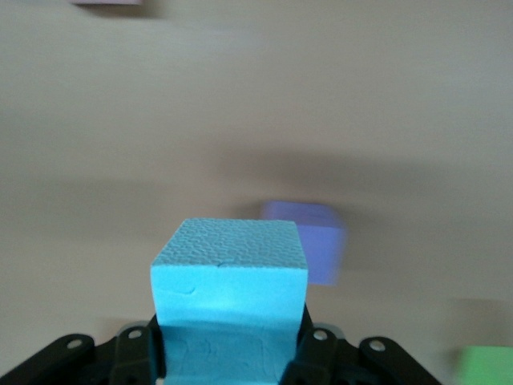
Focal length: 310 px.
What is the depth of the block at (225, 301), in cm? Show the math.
Physical size ~ 5.5 cm
Endpoints: (154, 301), (304, 301)
Size in pixels = 304 - 154 = 150 px
Distance = focal length * physical size / size in pixels = 310 * 5.5 / 150 = 11.4 cm
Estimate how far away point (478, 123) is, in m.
0.307
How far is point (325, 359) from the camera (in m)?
0.100
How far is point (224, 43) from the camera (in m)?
0.286
